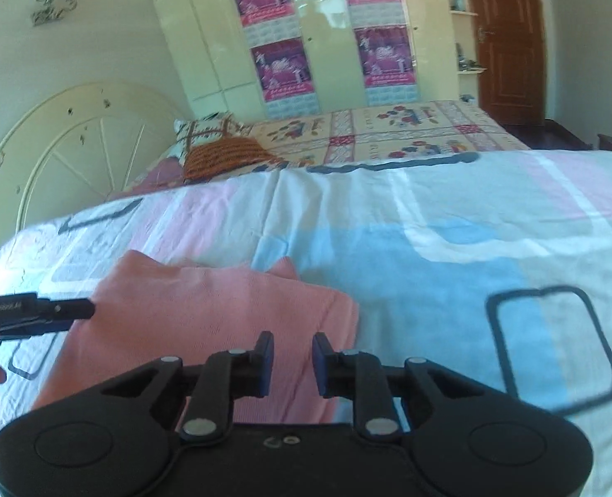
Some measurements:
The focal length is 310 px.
Query: i need the depth for the headboard at 71,150
Result: Approx. 105.7 cm.
Query: What's the spatial distance between the headboard at 71,150 and the orange knitted cushion at 229,156?
Result: Approx. 76.1 cm.
Query: Compare the depth of the spot at 371,346 and the orange knitted cushion at 229,156. Which is farther?
Result: The orange knitted cushion at 229,156.
Query: Along the viewing direction, how far away is the spot at 124,150?
Result: Approx. 142.2 cm.
Query: Checking: how far is the patterned bedsheet at 444,254 from my camera right now?
Result: Approx. 25.1 cm.
Query: Which one is more in the foreground, the spot at 378,402 or the spot at 46,360?
Result: The spot at 378,402.
Query: What's the depth of the spot at 325,274 in this frame?
Result: Approx. 26.6 cm.
